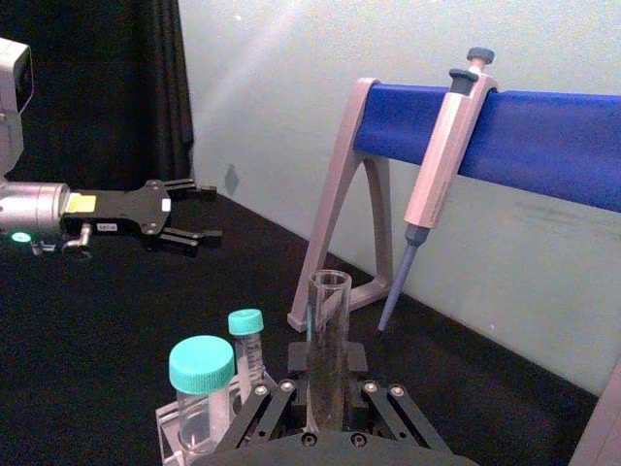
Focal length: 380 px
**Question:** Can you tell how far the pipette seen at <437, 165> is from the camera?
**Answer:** About 28.8cm.

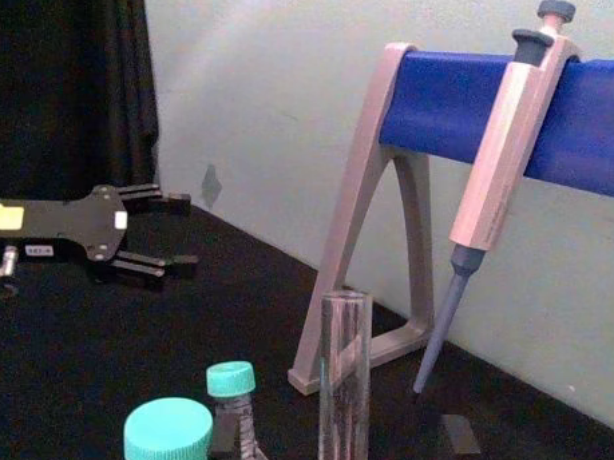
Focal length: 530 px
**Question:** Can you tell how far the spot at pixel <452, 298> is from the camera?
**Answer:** About 31.5cm.

